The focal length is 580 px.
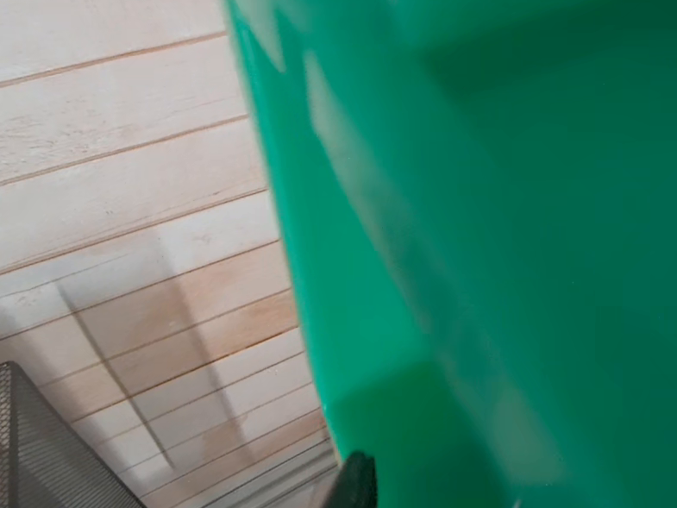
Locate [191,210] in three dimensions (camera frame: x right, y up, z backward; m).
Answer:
(-0.115, 0.038, -0.503)

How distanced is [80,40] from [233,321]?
0.312m

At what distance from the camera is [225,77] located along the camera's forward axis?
0.422 meters

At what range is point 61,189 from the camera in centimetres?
45.2

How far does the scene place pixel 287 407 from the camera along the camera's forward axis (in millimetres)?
777

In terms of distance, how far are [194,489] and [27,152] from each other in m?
0.523

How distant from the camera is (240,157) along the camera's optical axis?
0.479m

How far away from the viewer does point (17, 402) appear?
18.63 inches

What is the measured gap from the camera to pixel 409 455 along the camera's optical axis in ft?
0.429

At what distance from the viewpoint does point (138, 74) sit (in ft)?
1.322

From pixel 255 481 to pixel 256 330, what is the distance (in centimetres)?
29.8

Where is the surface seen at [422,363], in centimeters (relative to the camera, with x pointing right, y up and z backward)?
(2.0, -2.3, -14.0)

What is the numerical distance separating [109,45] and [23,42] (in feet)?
0.144

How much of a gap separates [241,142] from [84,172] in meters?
0.107

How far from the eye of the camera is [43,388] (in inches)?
23.48

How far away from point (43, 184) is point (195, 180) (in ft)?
0.321

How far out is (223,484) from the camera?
2.781 feet

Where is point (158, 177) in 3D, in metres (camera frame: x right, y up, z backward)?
(-0.132, 0.059, -0.469)
